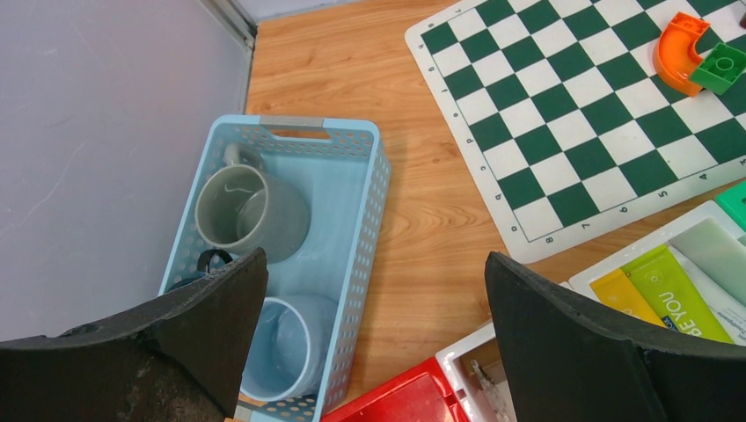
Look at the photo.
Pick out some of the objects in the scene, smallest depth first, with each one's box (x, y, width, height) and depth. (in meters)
- green yellow packet: [621, 244, 112, 100], 0.320 m
- green toy block: [689, 42, 57, 53], 0.345 m
- orange curved toy block: [654, 12, 56, 85], 0.376 m
- green white checkered board: [406, 0, 340, 263], 0.407 m
- light blue mug: [240, 295, 97, 107], 0.412 m
- gray mug: [194, 143, 117, 120], 0.450 m
- light blue plastic basket: [159, 115, 232, 307], 0.466 m

